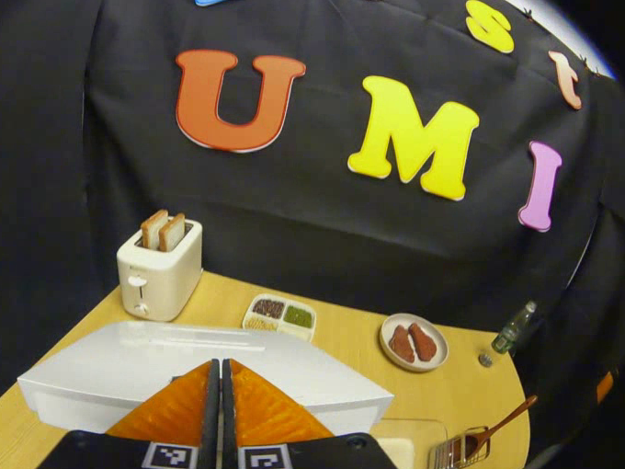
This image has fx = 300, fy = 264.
Q1. quick q: the divided dish at (280, 315) farther from cam than the toaster at (158, 276)?
A1. Yes

Q2. Checking: how far is point (477, 211) from my camera right now? Report lengths in inches. Say it as you would aloud.
A2. Twenty-nine inches

Q3. Tell me the distance from the viewpoint to point (375, 122). Report lengths in inches. Say it as you would aloud.
A3. Twenty-six inches

Q4. Let me know the depth of point (217, 182). Report lengths in inches. Say it as you would aloud.
A4. Twenty-seven inches

